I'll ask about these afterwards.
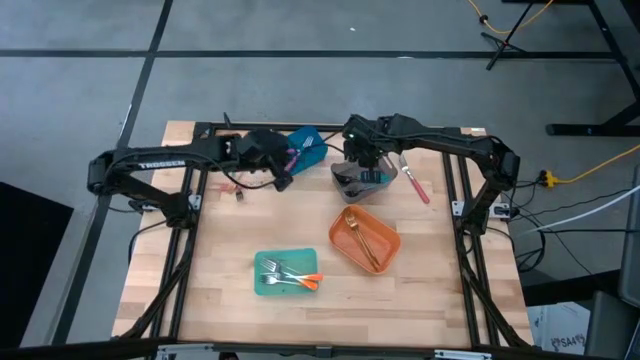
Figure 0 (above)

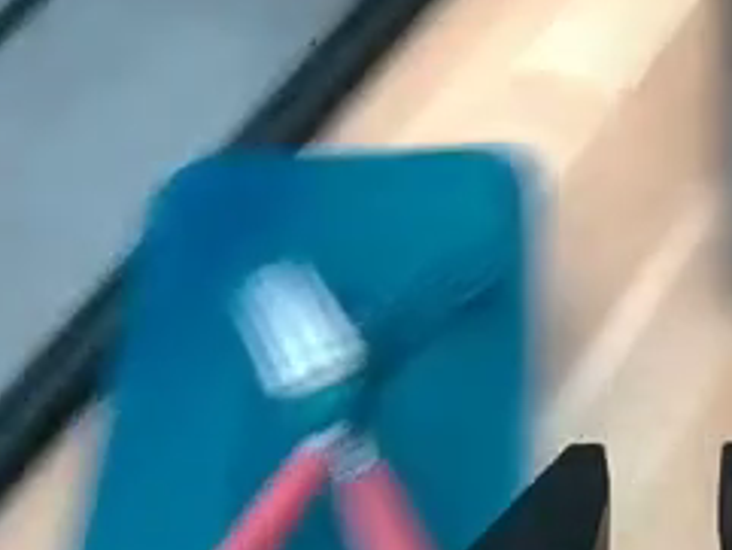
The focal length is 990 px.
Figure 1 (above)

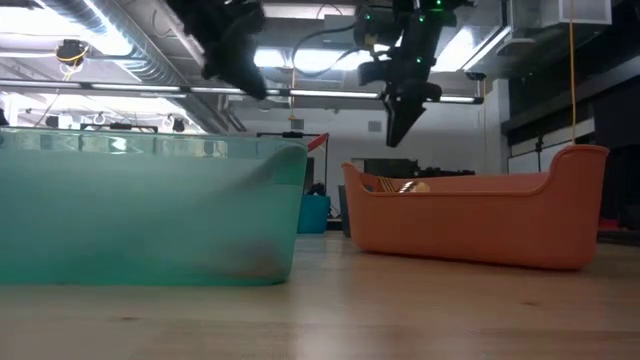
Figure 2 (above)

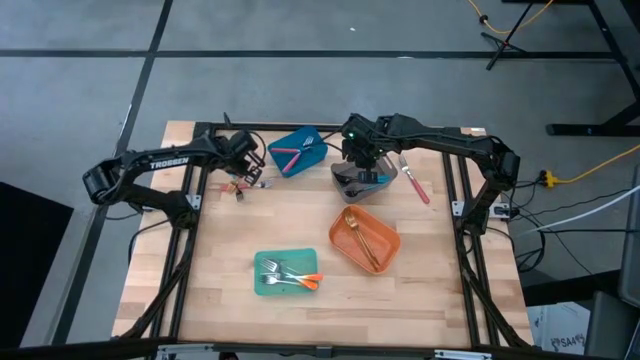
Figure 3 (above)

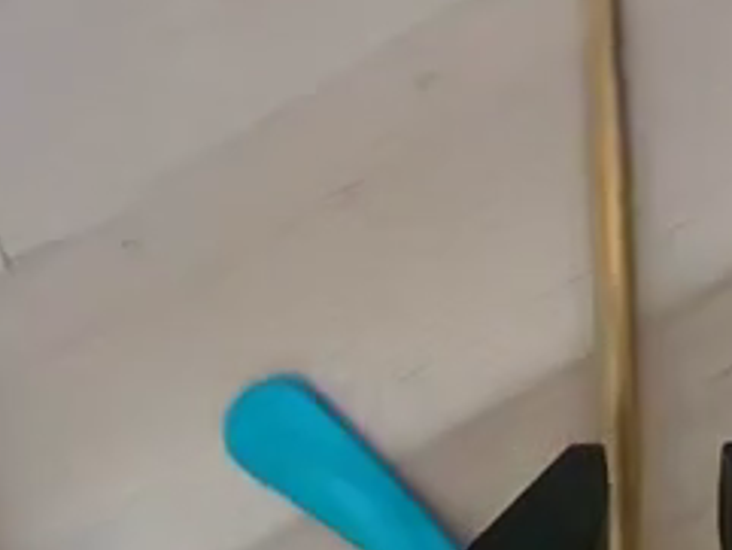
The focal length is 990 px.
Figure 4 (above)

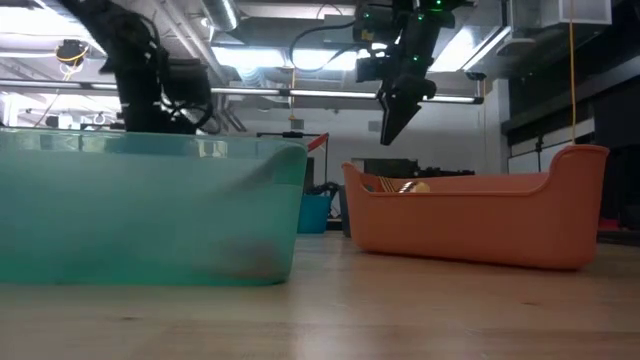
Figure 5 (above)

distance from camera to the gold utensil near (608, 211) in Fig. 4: 0.156 metres
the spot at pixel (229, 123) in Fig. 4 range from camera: 0.179 metres
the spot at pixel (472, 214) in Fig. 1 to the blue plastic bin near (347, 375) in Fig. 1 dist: 0.072 metres
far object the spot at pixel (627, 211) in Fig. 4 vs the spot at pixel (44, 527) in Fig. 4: The spot at pixel (44, 527) in Fig. 4
